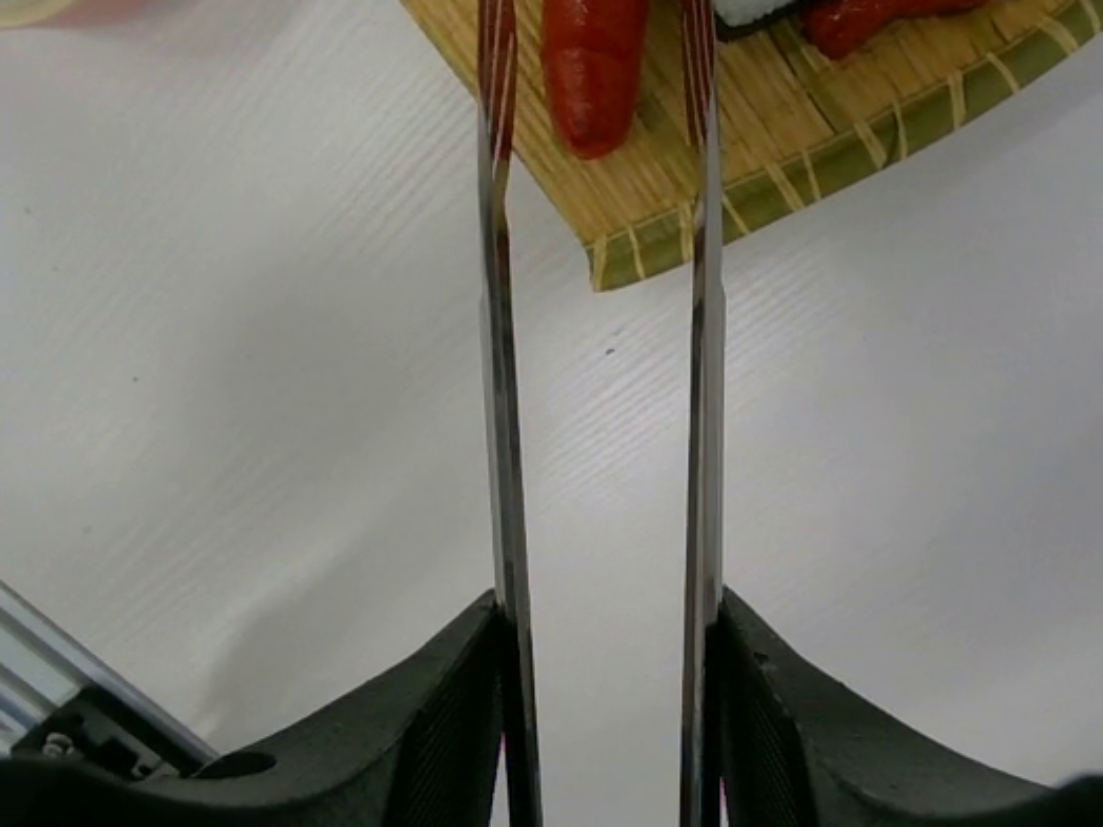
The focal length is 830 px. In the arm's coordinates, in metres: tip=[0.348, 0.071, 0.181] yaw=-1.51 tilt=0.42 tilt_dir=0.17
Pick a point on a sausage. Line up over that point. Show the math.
Sausage: at (592, 13)
Going straight down, the gripper lands at: (635, 341)
Gap right in the picture ≈ -0.011 m
Gap up in the picture ≈ 0.101 m
Picture right, in the arm's axes = (cos(yaw), sin(yaw)) = (cos(-1.51), sin(-1.51)) = (0.061, -0.998)
Picture up, in the arm's axes = (-sin(yaw), cos(yaw)) = (0.998, 0.061)
Move = gap right × picture right + gap up × picture up = -0.011 × (0.061, -0.998) + 0.101 × (0.998, 0.061) = (0.100, 0.017) m
New position = tip + move = (0.348, 0.071) + (0.100, 0.017) = (0.448, 0.088) m
Length of the move = √(0.100² + 0.017²) = 0.101 m
Lined up to begin with (within 0.02 m)? 0.101 ≥ 0.02, so no
